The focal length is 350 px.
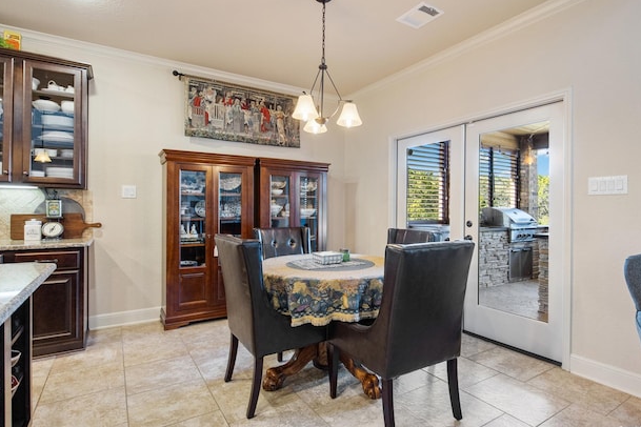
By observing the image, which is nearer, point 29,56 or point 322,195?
point 29,56

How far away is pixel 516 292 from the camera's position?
112 inches

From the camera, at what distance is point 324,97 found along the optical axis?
4.60 metres

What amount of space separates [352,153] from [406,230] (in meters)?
2.06

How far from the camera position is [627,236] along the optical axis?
2.12 metres

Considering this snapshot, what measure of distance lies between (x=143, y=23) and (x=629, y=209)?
12.4 ft

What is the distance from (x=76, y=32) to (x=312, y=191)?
262 cm

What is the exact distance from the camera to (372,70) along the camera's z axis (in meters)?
3.79

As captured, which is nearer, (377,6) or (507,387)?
(507,387)

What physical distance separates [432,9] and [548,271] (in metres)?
2.16

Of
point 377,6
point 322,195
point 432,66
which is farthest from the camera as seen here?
point 322,195

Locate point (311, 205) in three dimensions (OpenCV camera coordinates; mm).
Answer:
(-109, -93, 4081)

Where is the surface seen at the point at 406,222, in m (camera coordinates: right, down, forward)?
(0.97, 0.10, 3.86)

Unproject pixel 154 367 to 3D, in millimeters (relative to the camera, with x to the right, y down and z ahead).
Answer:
(-1193, 1107, 2509)

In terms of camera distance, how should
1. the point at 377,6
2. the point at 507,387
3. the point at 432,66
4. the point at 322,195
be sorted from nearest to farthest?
1. the point at 507,387
2. the point at 377,6
3. the point at 432,66
4. the point at 322,195

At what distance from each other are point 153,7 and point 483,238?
10.8 ft

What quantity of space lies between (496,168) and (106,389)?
334 cm

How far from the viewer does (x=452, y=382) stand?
6.00 ft

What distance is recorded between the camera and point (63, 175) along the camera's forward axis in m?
2.99

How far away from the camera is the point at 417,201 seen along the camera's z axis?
376 centimetres

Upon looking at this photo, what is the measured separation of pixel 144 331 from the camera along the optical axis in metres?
3.27

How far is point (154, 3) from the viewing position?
8.51 feet

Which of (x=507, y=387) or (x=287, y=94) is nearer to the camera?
(x=507, y=387)
